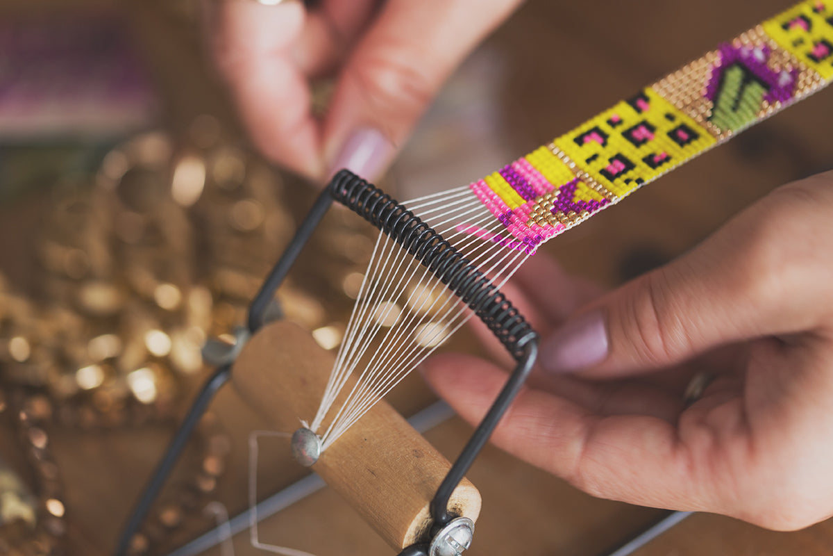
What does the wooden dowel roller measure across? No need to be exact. 2 centimetres.
